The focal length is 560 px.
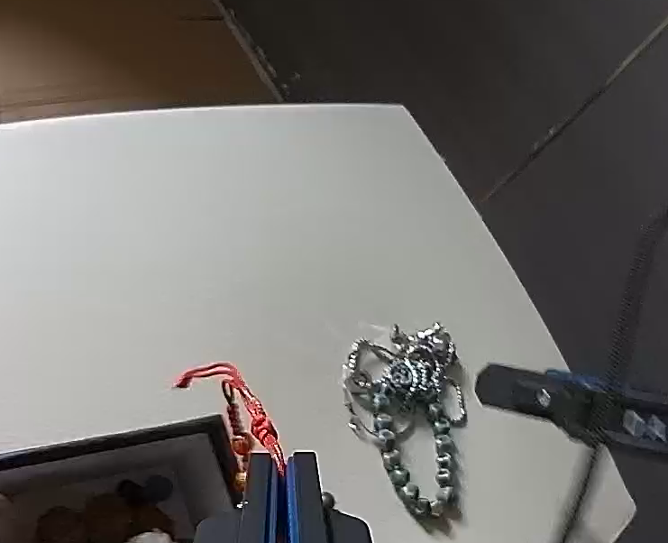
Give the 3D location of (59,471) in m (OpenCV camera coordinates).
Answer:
(-0.085, 0.062, 0.151)

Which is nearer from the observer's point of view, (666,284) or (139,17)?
(666,284)

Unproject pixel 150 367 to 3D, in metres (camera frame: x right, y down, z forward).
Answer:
(-0.080, 0.041, 0.230)

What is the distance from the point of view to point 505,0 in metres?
0.706

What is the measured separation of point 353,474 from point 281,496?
6.03 inches

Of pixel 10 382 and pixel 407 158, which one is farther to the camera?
pixel 407 158

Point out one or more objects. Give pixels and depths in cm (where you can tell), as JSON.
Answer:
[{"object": "white table", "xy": [94, 258], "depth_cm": 24.4}, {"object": "red cord bracelet", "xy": [257, 420]}]

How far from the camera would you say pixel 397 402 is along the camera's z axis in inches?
11.24

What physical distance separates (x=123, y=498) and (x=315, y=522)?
0.105m

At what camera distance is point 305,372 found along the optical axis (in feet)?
0.880

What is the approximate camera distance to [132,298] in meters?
0.244

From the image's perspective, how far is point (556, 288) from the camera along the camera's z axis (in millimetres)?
736

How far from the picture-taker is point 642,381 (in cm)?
64.5

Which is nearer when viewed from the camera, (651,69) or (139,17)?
(651,69)

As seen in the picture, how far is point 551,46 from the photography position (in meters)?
0.673

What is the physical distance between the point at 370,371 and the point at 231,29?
1.134m

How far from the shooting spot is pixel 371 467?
25.8cm

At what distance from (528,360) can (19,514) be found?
0.311 meters
